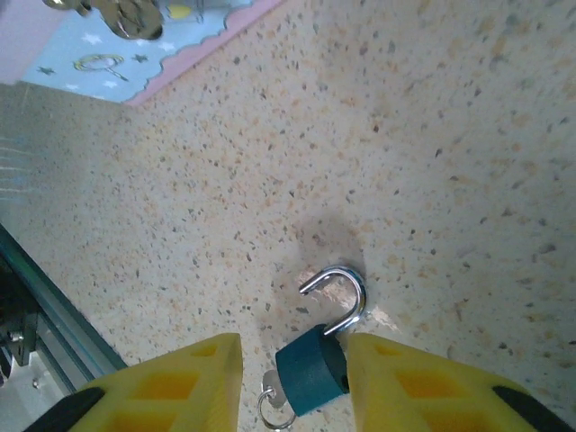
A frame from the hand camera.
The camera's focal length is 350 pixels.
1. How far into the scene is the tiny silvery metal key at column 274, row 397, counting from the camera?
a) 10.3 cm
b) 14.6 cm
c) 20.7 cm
b
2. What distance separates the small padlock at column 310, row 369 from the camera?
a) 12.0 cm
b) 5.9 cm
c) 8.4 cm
a
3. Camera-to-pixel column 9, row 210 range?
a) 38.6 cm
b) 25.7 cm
a
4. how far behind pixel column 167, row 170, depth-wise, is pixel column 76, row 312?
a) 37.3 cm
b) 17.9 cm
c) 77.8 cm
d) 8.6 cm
d
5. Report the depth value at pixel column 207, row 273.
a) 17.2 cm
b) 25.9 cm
a
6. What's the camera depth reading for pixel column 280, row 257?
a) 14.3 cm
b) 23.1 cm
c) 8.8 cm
a
